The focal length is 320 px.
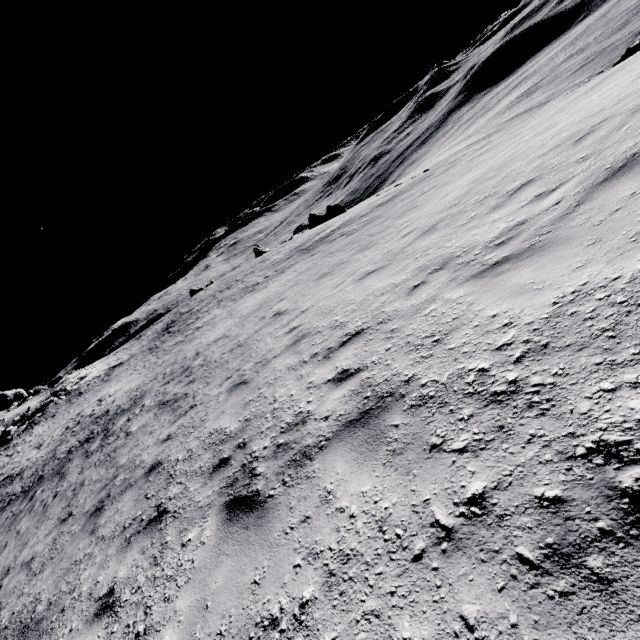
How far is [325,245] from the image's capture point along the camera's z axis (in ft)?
61.7

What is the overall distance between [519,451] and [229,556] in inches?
108

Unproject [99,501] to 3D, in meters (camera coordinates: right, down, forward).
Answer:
(-5.25, 4.32, 7.61)

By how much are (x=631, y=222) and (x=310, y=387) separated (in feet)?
13.1

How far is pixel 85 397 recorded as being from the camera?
34531 mm

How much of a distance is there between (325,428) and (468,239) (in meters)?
4.05

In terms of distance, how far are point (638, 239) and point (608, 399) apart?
166cm

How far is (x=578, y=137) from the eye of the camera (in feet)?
19.2

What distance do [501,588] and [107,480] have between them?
1021cm

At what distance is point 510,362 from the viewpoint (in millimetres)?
2447

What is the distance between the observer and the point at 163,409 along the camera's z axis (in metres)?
11.1

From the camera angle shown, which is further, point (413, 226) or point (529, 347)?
point (413, 226)

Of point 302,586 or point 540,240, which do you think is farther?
point 540,240

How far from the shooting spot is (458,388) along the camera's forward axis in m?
2.63

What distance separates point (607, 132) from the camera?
16.9ft

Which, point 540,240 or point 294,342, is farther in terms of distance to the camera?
point 294,342

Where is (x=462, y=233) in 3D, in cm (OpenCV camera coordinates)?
(264, -160, 593)

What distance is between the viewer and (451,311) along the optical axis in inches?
150

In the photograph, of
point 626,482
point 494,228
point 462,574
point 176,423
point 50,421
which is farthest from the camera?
point 50,421

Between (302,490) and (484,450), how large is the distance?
1761mm

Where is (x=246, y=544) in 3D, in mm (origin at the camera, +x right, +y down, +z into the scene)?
(-687, 2098, 2990)

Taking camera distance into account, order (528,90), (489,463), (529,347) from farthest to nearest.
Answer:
1. (528,90)
2. (529,347)
3. (489,463)

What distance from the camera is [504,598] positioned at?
4.67ft
